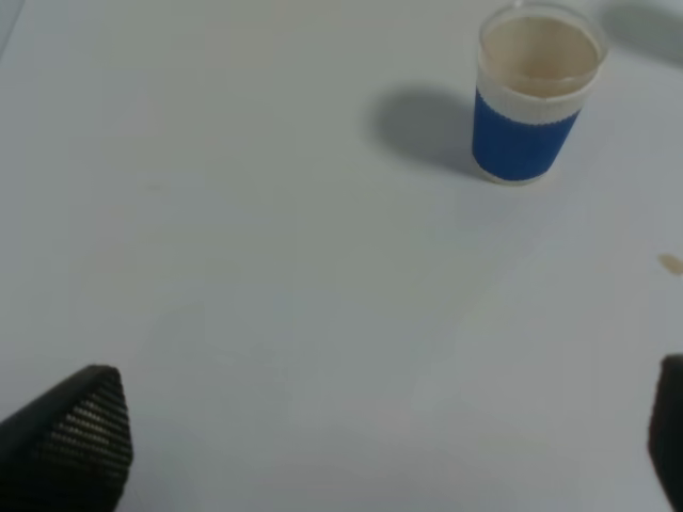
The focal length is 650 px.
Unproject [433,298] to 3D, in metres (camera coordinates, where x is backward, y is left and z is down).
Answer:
(-0.378, -0.054, 0.027)

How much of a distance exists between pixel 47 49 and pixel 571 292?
0.437 m

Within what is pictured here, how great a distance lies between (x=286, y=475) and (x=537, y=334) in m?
0.155

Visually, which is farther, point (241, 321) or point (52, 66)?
point (52, 66)

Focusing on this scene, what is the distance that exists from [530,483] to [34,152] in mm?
385

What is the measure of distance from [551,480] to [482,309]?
9.9cm

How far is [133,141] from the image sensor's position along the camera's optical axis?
46.4 centimetres

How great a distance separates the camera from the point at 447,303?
0.375m

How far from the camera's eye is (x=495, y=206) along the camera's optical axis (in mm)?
422

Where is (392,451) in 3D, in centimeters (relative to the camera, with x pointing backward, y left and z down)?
(-32.0, -2.5, 9.8)

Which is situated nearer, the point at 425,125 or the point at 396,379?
the point at 396,379

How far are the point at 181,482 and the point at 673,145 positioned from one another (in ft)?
1.248

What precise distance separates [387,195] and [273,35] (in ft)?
0.613

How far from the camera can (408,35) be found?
1.708 ft

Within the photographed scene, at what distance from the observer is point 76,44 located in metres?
0.528

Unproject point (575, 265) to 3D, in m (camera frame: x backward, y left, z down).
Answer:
(-0.390, -0.140, 0.008)

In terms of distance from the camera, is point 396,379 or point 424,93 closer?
point 396,379

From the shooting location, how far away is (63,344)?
0.365 metres

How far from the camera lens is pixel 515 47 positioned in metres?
0.388

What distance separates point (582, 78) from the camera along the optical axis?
35.3 cm

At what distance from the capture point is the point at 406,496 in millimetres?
306
